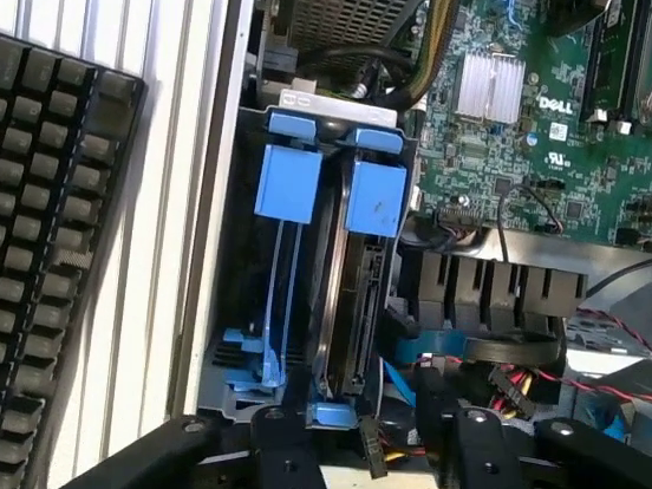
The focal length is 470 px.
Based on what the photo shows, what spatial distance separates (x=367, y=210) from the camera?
6.91 inches

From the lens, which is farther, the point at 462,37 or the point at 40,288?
the point at 462,37

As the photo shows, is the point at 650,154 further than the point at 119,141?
Yes

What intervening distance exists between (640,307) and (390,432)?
202 mm

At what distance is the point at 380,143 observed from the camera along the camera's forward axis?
0.17 metres

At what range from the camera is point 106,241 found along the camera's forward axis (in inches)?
12.27

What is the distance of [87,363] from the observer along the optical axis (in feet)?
1.05

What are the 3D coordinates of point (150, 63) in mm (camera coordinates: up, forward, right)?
(123, 312, -119)

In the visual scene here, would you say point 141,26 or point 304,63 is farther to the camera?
point 141,26

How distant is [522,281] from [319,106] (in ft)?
0.52

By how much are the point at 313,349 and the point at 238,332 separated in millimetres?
38

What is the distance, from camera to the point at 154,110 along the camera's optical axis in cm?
31.4

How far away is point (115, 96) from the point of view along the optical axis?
282 millimetres

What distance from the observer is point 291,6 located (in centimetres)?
19.6

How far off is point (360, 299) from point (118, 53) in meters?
0.25

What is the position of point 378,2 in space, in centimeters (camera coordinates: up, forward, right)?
(10.3, 19.6, 2.2)

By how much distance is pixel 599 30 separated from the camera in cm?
32.2

